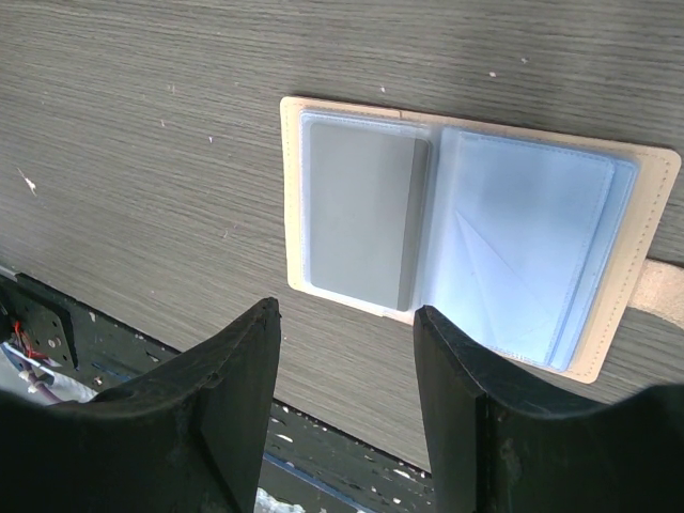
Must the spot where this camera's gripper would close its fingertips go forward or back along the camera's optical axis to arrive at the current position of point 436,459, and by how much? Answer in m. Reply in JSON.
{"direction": "back", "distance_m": 0.045}

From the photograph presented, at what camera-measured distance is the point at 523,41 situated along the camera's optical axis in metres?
0.16

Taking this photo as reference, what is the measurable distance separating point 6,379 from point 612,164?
2.154 ft

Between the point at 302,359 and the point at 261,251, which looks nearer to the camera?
the point at 261,251

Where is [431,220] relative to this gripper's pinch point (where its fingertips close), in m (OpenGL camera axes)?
(0.038, 0.033, -0.052)

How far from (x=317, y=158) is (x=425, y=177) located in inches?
2.01

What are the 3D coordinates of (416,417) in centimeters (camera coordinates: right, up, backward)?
(4.3, -9.3, -26.4)

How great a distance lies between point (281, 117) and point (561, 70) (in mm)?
124

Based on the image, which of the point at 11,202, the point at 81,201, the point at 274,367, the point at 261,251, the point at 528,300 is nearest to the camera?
the point at 274,367

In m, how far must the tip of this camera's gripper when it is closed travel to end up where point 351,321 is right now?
0.11

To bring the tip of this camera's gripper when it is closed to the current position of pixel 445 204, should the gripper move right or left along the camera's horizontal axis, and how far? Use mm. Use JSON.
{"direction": "right", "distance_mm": 43}

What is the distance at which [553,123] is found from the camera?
0.17 metres

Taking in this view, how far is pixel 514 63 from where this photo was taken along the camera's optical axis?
0.542 ft

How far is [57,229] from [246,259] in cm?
19.1

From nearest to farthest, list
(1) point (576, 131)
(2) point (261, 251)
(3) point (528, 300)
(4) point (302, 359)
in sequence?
(1) point (576, 131), (3) point (528, 300), (2) point (261, 251), (4) point (302, 359)

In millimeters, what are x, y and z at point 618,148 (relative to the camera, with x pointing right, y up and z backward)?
(98, 38, -159)

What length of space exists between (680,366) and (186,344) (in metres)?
0.30

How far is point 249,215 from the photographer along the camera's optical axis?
0.26 meters

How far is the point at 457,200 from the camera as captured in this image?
19.1cm

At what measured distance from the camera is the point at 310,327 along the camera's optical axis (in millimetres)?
276

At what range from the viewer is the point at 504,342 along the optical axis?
209 millimetres

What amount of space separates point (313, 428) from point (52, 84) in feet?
0.92

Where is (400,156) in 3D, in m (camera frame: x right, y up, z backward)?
(0.025, 0.042, -0.195)

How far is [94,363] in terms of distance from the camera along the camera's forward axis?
430 mm

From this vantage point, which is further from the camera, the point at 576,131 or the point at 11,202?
the point at 11,202

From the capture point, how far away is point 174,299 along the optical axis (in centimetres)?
33.1

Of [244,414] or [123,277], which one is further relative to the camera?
[123,277]
